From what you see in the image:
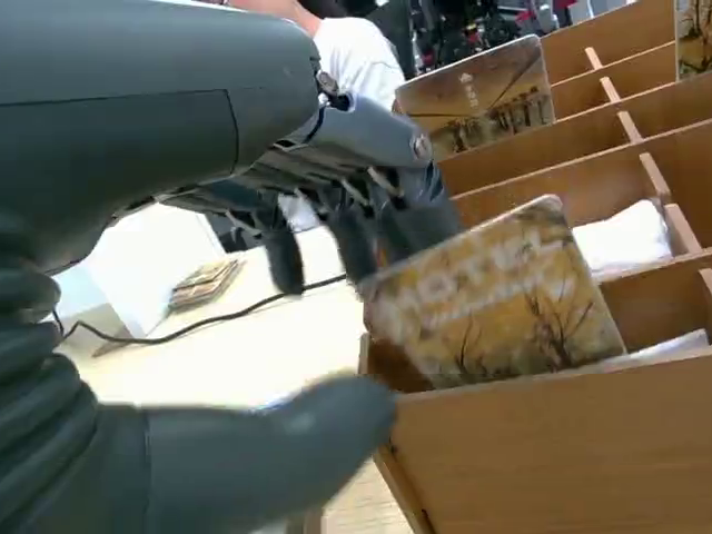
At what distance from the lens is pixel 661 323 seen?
12.1cm

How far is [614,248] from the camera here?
13.5 cm

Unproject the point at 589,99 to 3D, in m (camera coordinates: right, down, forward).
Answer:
(0.089, -0.064, 0.180)

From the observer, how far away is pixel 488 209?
0.164 meters

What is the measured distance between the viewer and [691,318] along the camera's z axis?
11.8cm

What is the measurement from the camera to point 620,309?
0.122 m

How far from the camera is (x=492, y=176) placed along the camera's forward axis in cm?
17.8

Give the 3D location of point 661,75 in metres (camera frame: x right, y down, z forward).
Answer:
(0.112, -0.070, 0.171)

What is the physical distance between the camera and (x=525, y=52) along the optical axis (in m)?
0.154

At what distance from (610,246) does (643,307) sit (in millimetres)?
23

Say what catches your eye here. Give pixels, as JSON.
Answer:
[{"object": "card", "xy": [490, 295]}]

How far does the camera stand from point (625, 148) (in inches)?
5.69
